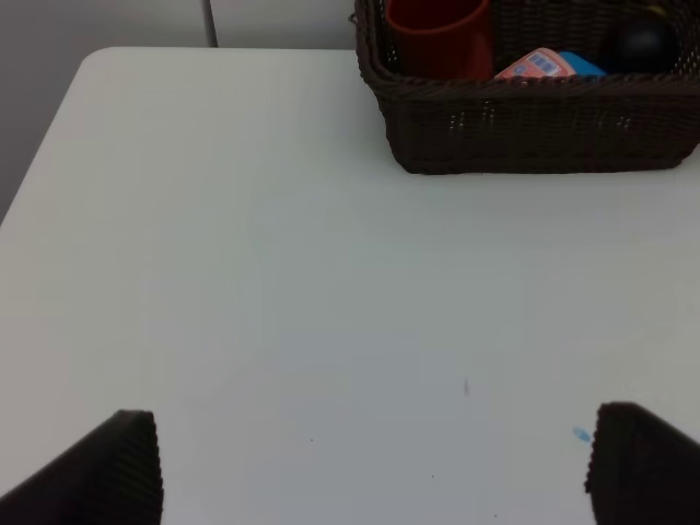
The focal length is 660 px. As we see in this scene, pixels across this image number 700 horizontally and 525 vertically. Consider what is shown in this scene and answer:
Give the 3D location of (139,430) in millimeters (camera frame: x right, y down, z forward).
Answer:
(-33, 27, 106)

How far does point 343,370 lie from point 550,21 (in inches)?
15.41

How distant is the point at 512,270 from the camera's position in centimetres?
49.5

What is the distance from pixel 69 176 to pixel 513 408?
40.0 centimetres

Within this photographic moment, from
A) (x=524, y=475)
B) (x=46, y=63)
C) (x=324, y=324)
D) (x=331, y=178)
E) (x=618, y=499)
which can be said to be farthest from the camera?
(x=46, y=63)

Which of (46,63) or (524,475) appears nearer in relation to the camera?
(524,475)

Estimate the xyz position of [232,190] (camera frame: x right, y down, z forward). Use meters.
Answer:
(-0.096, -0.057, 0.551)

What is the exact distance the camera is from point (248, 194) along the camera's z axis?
54.9cm

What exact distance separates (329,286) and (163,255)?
0.425 feet

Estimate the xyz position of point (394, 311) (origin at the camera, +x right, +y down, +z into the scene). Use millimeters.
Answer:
(33, 36, 471)

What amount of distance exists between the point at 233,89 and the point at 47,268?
250 mm

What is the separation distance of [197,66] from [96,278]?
0.273 m

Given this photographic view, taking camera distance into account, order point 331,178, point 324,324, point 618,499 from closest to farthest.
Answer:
point 618,499 → point 324,324 → point 331,178

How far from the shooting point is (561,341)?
455 mm

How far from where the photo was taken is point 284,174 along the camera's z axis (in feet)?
1.852

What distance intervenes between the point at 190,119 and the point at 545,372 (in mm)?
381

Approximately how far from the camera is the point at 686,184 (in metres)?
0.554

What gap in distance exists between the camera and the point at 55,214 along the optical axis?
53.3 centimetres

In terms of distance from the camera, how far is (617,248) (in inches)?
20.04

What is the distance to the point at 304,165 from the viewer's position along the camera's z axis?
0.571 meters

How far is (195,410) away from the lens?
1.385 feet

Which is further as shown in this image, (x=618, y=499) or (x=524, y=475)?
(x=524, y=475)

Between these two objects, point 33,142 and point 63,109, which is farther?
point 33,142
